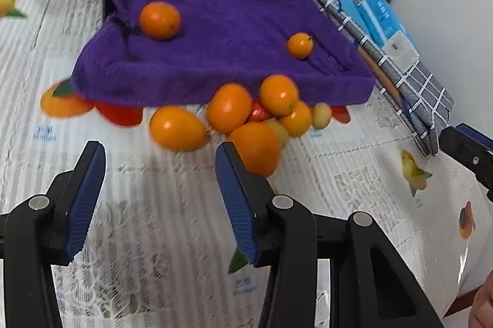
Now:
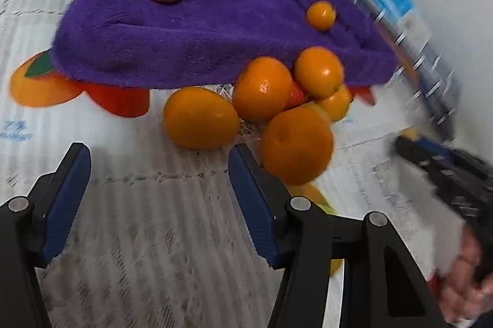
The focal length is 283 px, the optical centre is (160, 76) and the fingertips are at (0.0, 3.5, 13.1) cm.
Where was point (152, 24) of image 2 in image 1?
[148, 58]
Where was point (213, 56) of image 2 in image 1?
[190, 84]
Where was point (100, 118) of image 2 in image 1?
[106, 127]
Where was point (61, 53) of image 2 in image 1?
[78, 82]
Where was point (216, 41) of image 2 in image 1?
[191, 73]
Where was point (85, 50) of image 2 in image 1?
[95, 80]
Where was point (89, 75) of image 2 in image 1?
[99, 97]
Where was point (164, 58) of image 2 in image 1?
[152, 85]
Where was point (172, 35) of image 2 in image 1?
[159, 69]
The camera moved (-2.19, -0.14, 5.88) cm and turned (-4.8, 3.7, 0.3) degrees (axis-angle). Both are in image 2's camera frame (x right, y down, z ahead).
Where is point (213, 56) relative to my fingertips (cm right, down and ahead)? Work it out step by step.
Same point in image 1: (190, 84)
Lens distortion: small
Corrected for the turn = (190, 84) rotated by (4.8, -3.7, -0.3) degrees = (172, 60)
Disparity in x = 172 - 213 = -41 px
Pixels from centre = 172 - 160 = 12 px
Depth = (focal length * move right - pixels from centre * move ahead) / disparity = (283 * (-2.19) - 12 * 5.88) / (-41) = (-619.77 - 70.56) / (-41) = -690.33 / (-41) = 16.8 cm
Right of the camera = (x - centre x) * depth / focal length = (213 - 160) * 16.8 / 283 = 3.1 cm
Down from the camera = (y - centre y) * depth / focal length = (56 - 76) * 16.8 / 283 = -1.2 cm
From the fingertips = (right, down, depth) - fingertips = (3.1, -1.2, 16.8) - (0.0, 3.5, 13.1) = (3.1, -4.7, 3.7) cm
Between the fingers? no
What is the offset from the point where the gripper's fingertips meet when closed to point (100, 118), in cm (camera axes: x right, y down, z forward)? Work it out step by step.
Same point in image 1: (106, 127)
Lens distortion: small
Corrected for the turn = (106, 127) rotated by (4.8, -3.7, -0.3) degrees = (88, 104)
Disparity in y = 104 - 118 = -14 px
Pixels from centre = 104 - 76 = 28 px
Depth = (focal length * move down - pixels from centre * move ahead) / disparity = (283 * (-0.14) - 28 * 5.88) / (-14) = (-39.62 - 164.64) / (-14) = -204.26 / (-14) = 14.6 cm
Right of the camera = (x - centre x) * depth / focal length = (100 - 160) * 14.6 / 283 = -3.1 cm
Down from the camera = (y - centre y) * depth / focal length = (118 - 76) * 14.6 / 283 = 2.2 cm
From the fingertips = (right, down, depth) - fingertips = (-3.1, 2.2, 14.6) - (0.0, 3.5, 13.1) = (-3.1, -1.3, 1.5) cm
Between the fingers? no
